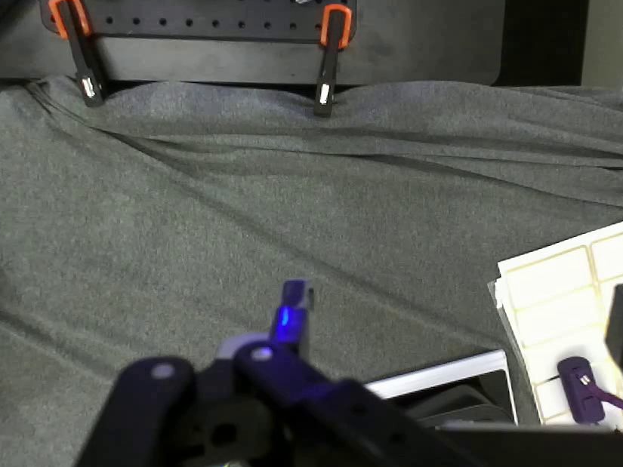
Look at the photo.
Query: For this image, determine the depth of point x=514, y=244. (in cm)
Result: About 63 cm.
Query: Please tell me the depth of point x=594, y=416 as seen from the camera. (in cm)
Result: Close to 65 cm.
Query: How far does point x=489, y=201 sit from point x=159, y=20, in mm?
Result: Around 397 mm.
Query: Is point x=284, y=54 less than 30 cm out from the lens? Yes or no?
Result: no
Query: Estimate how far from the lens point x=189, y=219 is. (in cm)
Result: Maybe 62 cm.
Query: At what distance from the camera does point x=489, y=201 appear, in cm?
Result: That's 62 cm.
